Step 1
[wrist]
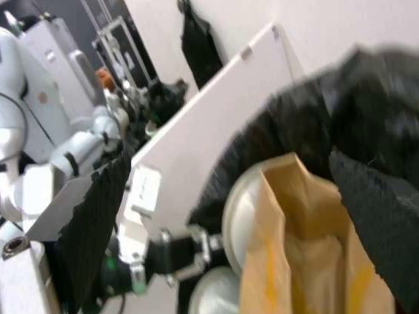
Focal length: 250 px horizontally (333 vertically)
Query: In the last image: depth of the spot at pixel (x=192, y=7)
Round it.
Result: 1.2 m
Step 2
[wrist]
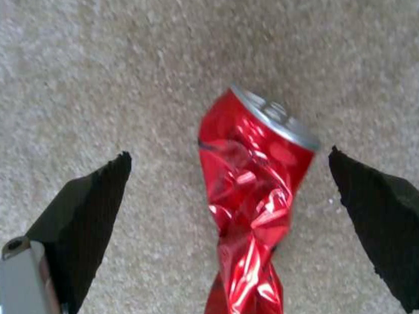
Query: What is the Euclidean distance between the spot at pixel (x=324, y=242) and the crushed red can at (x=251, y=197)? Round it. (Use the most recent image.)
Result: 0.1 m
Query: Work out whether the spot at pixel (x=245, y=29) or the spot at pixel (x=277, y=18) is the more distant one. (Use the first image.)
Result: the spot at pixel (x=245, y=29)
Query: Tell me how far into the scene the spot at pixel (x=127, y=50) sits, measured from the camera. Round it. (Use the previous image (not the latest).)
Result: 2.5 m
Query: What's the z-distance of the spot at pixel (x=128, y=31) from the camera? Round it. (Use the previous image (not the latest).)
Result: 2.5 m
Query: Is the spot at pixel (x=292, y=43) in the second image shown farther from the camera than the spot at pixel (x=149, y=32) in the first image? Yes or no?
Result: no
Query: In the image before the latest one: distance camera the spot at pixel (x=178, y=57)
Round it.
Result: 1.5 m
